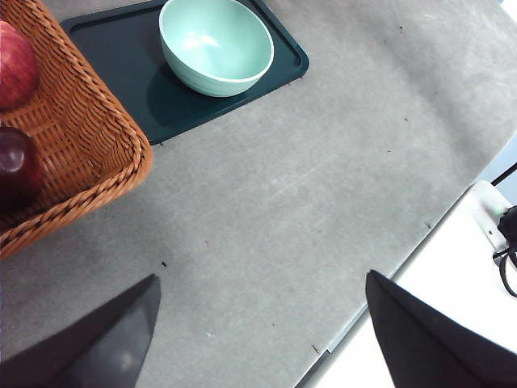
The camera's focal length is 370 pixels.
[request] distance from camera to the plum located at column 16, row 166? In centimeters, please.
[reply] 25.5
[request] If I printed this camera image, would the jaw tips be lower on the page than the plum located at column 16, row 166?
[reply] yes
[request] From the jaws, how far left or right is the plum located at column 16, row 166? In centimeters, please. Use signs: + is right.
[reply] -17.3
